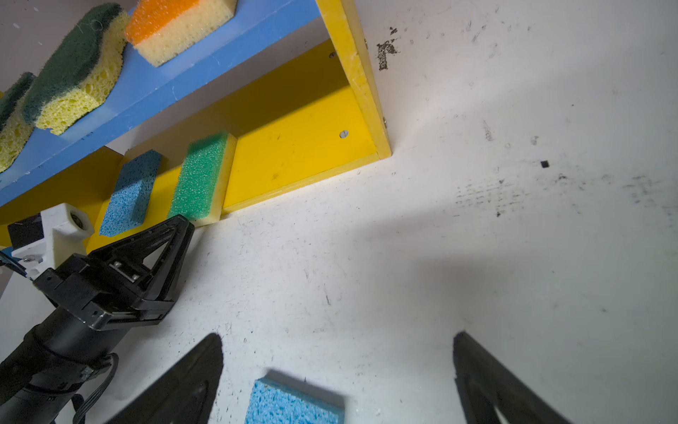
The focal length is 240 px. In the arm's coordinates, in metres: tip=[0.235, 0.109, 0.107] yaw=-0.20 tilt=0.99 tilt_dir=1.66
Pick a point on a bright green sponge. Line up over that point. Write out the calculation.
Bright green sponge: pixel (208, 162)
Spot straight below the gripper: (389, 338)
Error right in the picture ≈ -0.201 m
Error up in the picture ≈ 0.185 m
Picture right, in the arm's axes = (cos(yaw), sin(yaw)) = (cos(-0.20), sin(-0.20)) = (0.980, -0.199)
Picture up, in the arm's axes = (-sin(yaw), cos(yaw)) = (0.199, 0.980)
Move = error right × picture right + error up × picture up = -0.201 × (0.980, -0.199) + 0.185 × (0.199, 0.980) = (-0.160, 0.221) m
New position = tip + move = (0.235, 0.109) + (-0.160, 0.221) = (0.075, 0.330) m
Length of the move = √((-0.160)² + 0.221²) = 0.273 m
Lined up to begin with (within 0.02 m)? 0.273 ≥ 0.02, so no
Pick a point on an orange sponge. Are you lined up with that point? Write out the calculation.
Orange sponge: pixel (168, 25)
Spot straight below the gripper: (389, 338)
Error right in the picture ≈ -0.080 m
Error up in the picture ≈ 0.156 m
Picture right, in the arm's axes = (cos(yaw), sin(yaw)) = (cos(-0.20), sin(-0.20)) = (0.980, -0.199)
Picture up, in the arm's axes = (-sin(yaw), cos(yaw)) = (0.199, 0.980)
Move = error right × picture right + error up × picture up = -0.080 × (0.980, -0.199) + 0.156 × (0.199, 0.980) = (-0.047, 0.169) m
New position = tip + move = (0.235, 0.109) + (-0.047, 0.169) = (0.188, 0.278) m
Length of the move = √((-0.047)² + 0.169²) = 0.175 m
Lined up (within 0.02 m)? 0.175 ≥ 0.02, so no
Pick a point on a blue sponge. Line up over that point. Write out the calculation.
Blue sponge: pixel (125, 211)
Spot straight below the gripper: (389, 338)
Error right in the picture ≈ -0.361 m
Error up in the picture ≈ 0.155 m
Picture right, in the arm's axes = (cos(yaw), sin(yaw)) = (cos(-0.20), sin(-0.20)) = (0.980, -0.199)
Picture up, in the arm's axes = (-sin(yaw), cos(yaw)) = (0.199, 0.980)
Move = error right × picture right + error up × picture up = -0.361 × (0.980, -0.199) + 0.155 × (0.199, 0.980) = (-0.323, 0.224) m
New position = tip + move = (0.235, 0.109) + (-0.323, 0.224) = (-0.088, 0.333) m
Length of the move = √((-0.323)² + 0.224²) = 0.393 m
Lined up to begin with (within 0.02 m)? 0.393 ≥ 0.02, so no
